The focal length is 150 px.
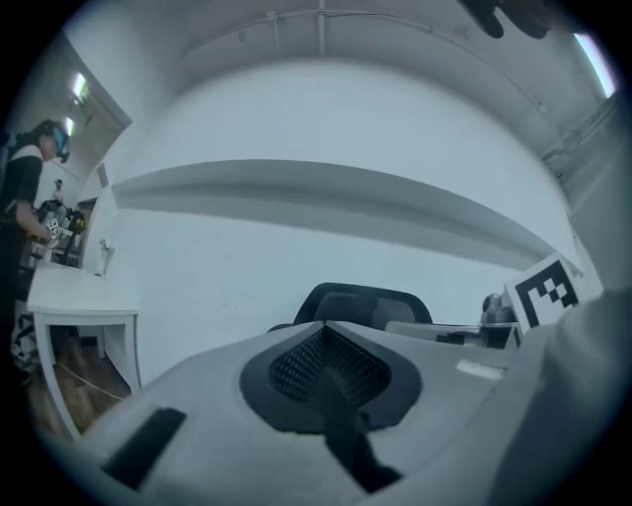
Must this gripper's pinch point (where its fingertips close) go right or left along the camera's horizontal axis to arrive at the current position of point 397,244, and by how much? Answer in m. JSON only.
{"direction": "right", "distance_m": 0.286}

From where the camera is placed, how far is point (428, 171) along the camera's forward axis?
1.294 feet

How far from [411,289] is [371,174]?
412 mm

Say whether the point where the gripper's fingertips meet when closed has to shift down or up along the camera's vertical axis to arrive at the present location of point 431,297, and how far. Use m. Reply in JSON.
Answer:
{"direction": "down", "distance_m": 0.111}

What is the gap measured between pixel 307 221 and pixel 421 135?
1.688ft

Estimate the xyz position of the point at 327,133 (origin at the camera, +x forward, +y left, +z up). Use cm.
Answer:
(42.9, -3.2, 40.5)

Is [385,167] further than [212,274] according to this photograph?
No

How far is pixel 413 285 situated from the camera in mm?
470

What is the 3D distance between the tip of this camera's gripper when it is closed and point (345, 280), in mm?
390

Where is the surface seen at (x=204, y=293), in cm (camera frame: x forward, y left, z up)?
(49.5, 44.5, -16.0)

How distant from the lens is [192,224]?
574mm

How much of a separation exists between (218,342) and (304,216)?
0.58 metres

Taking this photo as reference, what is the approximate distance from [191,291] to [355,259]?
0.67 meters

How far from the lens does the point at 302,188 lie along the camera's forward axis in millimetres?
571

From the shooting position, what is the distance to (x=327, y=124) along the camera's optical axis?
1.400ft

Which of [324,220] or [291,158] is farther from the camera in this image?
[324,220]

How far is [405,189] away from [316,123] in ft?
1.29

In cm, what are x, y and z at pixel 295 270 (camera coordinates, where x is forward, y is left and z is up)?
(50.6, 7.6, -6.1)

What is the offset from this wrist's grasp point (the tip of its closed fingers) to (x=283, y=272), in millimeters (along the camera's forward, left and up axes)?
(396, 126, -15)

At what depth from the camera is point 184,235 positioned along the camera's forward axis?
56.3cm

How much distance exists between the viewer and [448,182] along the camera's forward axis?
392 millimetres

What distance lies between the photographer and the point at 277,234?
542mm

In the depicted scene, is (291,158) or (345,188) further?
(345,188)

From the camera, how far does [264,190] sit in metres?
0.59

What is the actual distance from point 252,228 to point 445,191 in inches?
28.86
